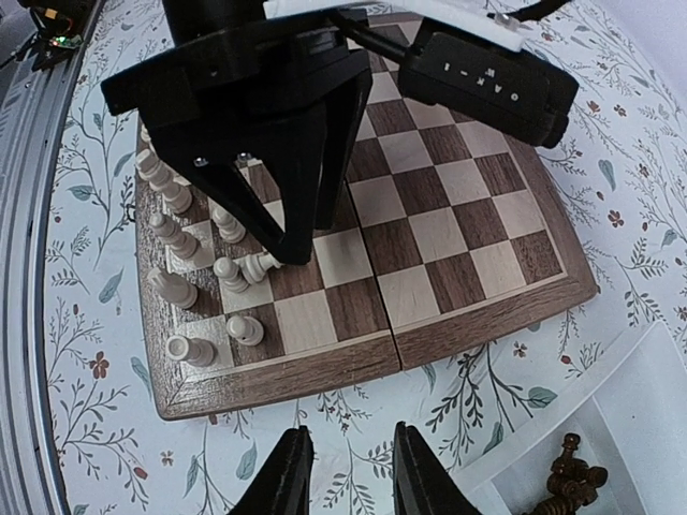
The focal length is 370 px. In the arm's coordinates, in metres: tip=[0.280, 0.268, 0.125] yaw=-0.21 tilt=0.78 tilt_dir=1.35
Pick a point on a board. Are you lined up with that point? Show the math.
Board: pixel (449, 251)
Spot straight below the gripper: (348, 410)
Gap right in the picture ≈ 0.062 m
Gap up in the picture ≈ 0.089 m
Picture right, in the arm's axes = (cos(yaw), sin(yaw)) = (cos(-0.21), sin(-0.21)) = (0.978, -0.208)
Picture up, in the arm's axes = (-sin(yaw), cos(yaw)) = (0.208, 0.978)
Move = gap right × picture right + gap up × picture up = 0.062 × (0.978, -0.208) + 0.089 × (0.208, 0.978) = (0.079, 0.074) m
Goal = tip + move = (0.280, 0.268) + (0.079, 0.074) = (0.359, 0.342) m
Distance to move = √(0.079² + 0.074²) = 0.108 m
Lined up (within 0.02 m)? 0.108 ≥ 0.02, so no
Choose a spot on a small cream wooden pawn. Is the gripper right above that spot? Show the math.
Small cream wooden pawn: pixel (244, 329)
Spot straight below the gripper: (348, 410)
Gap right in the picture ≈ -0.052 m
Gap up in the picture ≈ 0.043 m
Picture right, in the arm's axes = (cos(yaw), sin(yaw)) = (cos(-0.21), sin(-0.21)) = (0.978, -0.208)
Picture up, in the arm's axes = (-sin(yaw), cos(yaw)) = (0.208, 0.978)
Move = gap right × picture right + gap up × picture up = -0.052 × (0.978, -0.208) + 0.043 × (0.208, 0.978) = (-0.042, 0.053) m
Goal = tip + move = (0.280, 0.268) + (-0.042, 0.053) = (0.238, 0.321) m
Distance to move = √((-0.042)² + 0.053²) = 0.068 m
Lined up (within 0.02 m)? 0.068 ≥ 0.02, so no
